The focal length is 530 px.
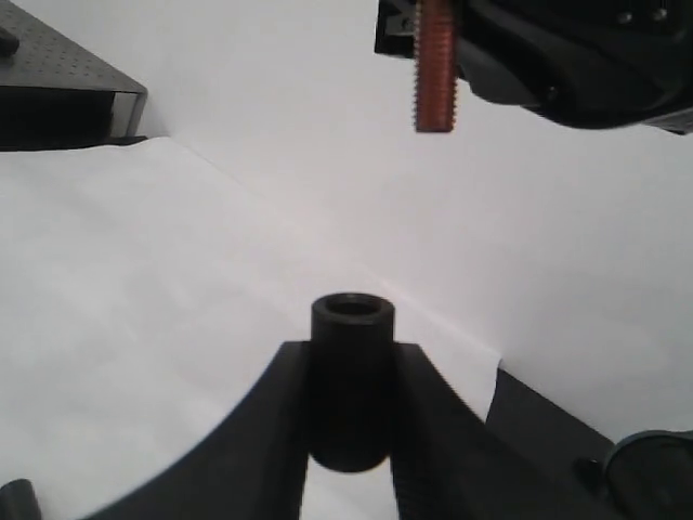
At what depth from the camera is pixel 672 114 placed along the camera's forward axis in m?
0.15

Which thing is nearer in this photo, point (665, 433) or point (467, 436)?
point (467, 436)

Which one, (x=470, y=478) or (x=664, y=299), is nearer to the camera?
(x=470, y=478)

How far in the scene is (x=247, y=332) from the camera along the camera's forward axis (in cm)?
50.9

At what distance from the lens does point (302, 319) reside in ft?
1.87

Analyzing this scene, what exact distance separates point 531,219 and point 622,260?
109 millimetres

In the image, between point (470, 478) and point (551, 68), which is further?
point (551, 68)

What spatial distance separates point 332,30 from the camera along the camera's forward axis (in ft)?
2.20

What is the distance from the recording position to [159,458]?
0.35m

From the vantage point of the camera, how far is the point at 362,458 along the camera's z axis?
0.11 metres

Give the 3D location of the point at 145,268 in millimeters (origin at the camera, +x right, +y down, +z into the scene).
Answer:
(-197, 30, 525)

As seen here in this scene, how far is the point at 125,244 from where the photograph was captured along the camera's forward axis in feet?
1.79

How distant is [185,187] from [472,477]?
69.0cm

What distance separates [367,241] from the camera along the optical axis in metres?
0.73

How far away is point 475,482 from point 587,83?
113mm

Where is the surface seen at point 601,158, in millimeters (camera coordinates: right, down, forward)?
(282, -87, 597)

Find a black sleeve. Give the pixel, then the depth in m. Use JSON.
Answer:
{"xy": [353, 379], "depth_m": 0.102}

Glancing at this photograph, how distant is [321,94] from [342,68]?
45 millimetres
